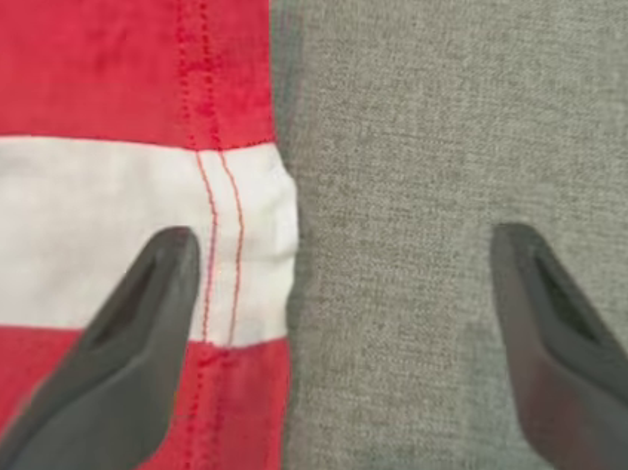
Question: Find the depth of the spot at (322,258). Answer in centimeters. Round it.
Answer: approximately 17 centimeters

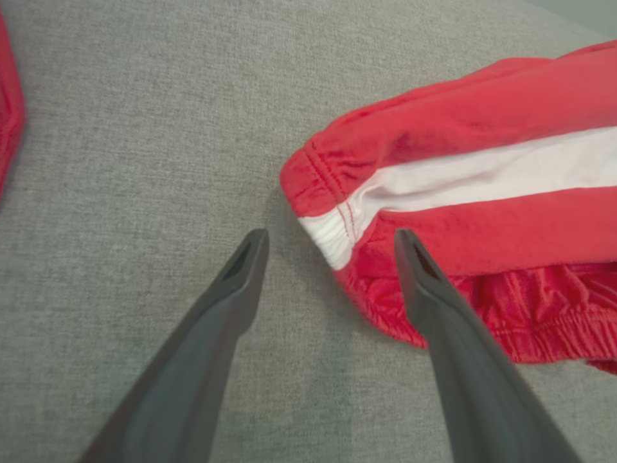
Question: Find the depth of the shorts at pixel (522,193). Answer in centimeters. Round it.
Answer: approximately 14 centimeters

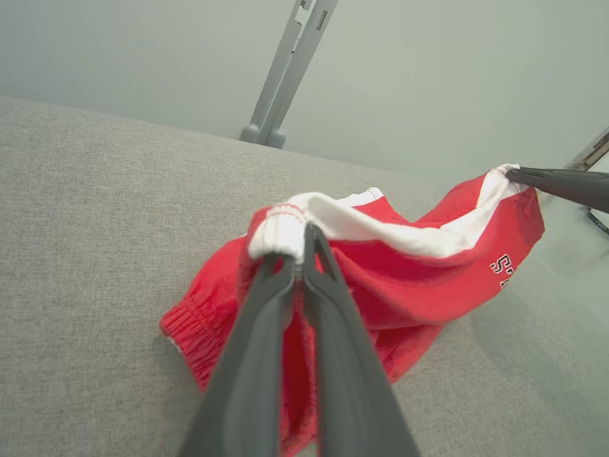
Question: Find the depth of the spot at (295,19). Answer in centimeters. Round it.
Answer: approximately 57 centimeters

